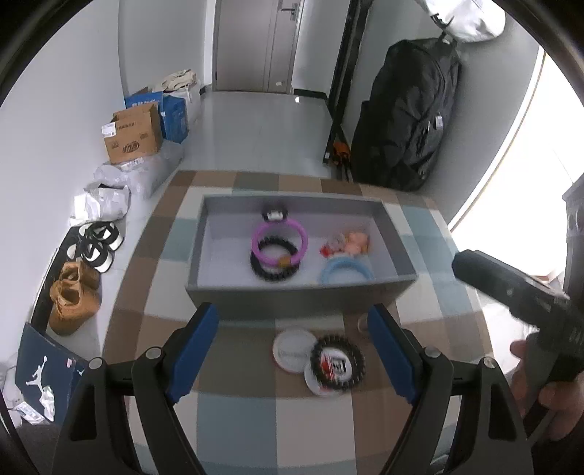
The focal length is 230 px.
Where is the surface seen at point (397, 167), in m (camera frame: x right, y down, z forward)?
(0.248, -0.192, 0.460)

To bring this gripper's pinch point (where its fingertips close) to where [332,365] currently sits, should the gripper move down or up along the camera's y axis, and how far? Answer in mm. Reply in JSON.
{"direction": "down", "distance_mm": 60}

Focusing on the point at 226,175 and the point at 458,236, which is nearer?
the point at 226,175

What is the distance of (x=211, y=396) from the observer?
5.62 inches

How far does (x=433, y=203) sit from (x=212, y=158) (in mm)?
1062

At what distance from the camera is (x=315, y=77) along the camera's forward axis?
5.920 ft

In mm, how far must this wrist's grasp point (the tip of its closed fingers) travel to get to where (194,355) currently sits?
66

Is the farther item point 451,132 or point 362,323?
point 451,132

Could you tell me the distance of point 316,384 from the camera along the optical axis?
0.155m

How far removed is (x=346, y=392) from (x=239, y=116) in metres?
1.775

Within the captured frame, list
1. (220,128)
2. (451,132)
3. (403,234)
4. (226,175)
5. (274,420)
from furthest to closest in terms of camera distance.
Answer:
(220,128) > (451,132) > (226,175) > (403,234) > (274,420)

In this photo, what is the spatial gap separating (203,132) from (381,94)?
1.200m

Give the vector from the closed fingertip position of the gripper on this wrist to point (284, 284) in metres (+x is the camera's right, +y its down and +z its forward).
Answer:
(-0.006, -0.001, 0.084)

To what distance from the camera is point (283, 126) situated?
4.574 feet

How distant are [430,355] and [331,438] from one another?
0.431 ft

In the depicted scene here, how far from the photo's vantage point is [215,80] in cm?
178.3

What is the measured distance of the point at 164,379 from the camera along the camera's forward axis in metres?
0.058

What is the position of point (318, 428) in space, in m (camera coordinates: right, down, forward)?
(0.022, 0.142, 0.136)

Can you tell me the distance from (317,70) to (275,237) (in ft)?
7.734

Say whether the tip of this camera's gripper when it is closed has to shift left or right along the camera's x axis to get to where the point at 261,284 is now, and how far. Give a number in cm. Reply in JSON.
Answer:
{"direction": "left", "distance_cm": 2.8}

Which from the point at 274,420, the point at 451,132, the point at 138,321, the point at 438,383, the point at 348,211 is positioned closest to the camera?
the point at 438,383

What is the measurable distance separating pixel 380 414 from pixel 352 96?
1376mm

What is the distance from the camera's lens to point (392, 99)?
374 mm

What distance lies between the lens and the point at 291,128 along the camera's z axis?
138.7 cm

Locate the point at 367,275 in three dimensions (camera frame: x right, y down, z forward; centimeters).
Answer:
(7.9, 2.7, 22.3)

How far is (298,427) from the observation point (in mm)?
136
